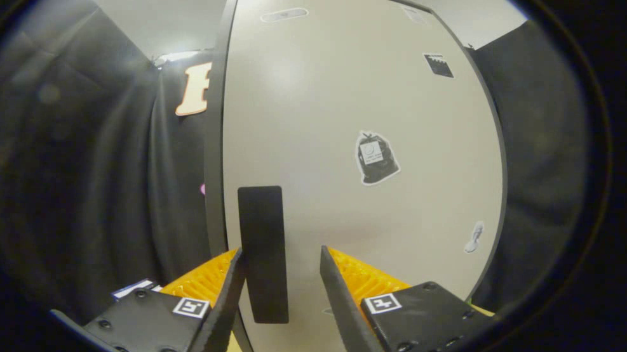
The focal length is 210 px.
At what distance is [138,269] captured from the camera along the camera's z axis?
1.545 ft

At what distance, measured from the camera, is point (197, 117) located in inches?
29.88

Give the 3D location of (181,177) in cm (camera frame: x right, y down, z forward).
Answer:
(-52.0, 1.2, 70.7)

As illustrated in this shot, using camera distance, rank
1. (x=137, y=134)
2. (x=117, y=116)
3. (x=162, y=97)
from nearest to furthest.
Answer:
(x=117, y=116), (x=137, y=134), (x=162, y=97)

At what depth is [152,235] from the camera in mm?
632

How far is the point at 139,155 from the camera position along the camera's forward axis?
0.62 m

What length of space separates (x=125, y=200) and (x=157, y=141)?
1.102 ft

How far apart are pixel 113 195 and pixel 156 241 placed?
0.30m

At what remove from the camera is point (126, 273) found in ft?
1.30

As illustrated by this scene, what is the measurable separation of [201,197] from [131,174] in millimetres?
304

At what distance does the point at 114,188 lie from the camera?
1.494 feet

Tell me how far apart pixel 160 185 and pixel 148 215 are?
0.509ft

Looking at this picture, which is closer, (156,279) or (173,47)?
(156,279)

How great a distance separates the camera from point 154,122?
2.317ft

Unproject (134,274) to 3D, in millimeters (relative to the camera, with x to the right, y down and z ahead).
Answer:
(-595, 417, 438)

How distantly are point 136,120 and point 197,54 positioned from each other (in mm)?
554

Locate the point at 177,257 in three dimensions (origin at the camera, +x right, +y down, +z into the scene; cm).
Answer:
(-53.1, 39.6, 65.0)

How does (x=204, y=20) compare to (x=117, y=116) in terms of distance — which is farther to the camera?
(x=204, y=20)

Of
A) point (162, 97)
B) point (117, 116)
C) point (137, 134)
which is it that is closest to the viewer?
point (117, 116)

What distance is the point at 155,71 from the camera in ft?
2.39

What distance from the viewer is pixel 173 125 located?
0.73 m

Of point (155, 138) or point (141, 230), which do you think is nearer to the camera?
point (141, 230)

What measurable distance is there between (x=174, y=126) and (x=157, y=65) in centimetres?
54.2
